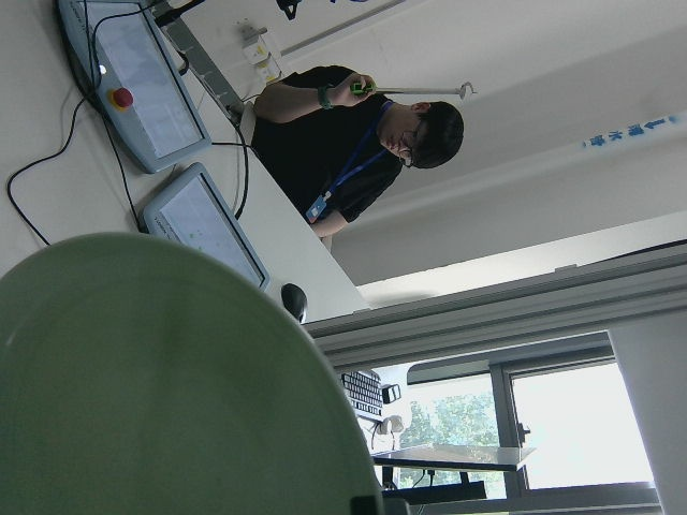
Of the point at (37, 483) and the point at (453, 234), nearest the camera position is the point at (37, 483).
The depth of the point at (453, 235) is 2.49 metres.
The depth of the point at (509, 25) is 2.21 metres.
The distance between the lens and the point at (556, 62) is 2.33 metres.
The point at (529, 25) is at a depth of 2.20 metres.
